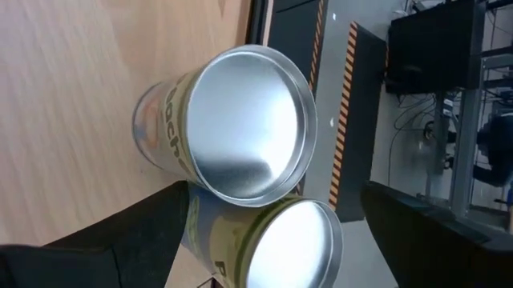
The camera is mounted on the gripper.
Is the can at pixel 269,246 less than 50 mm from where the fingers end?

Yes.

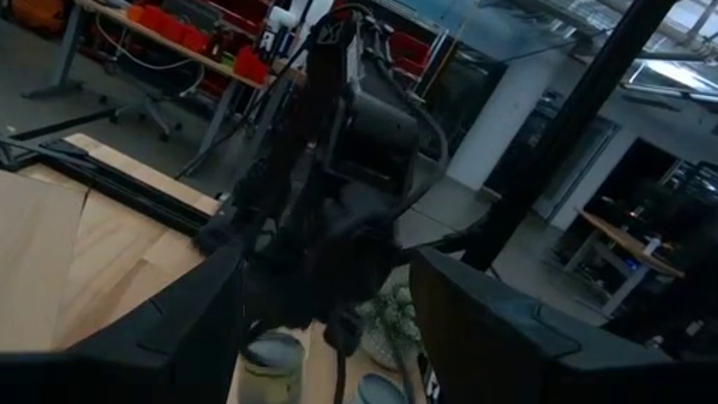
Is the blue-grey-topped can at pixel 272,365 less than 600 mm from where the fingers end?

Yes.

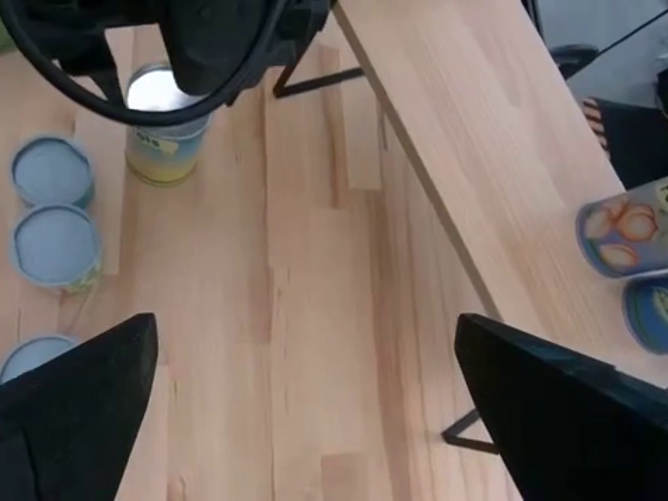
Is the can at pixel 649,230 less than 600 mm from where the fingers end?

Yes.

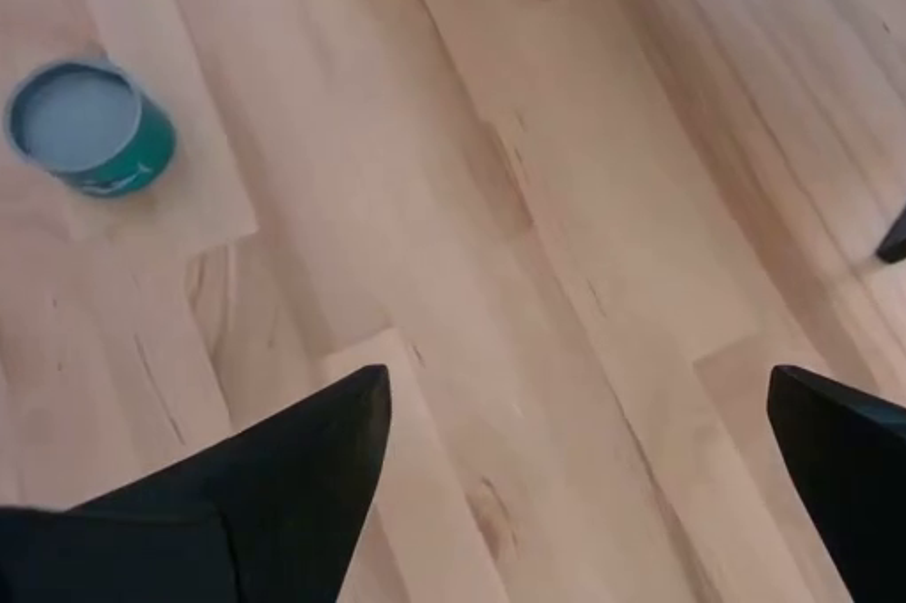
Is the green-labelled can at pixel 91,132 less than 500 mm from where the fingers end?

Yes.

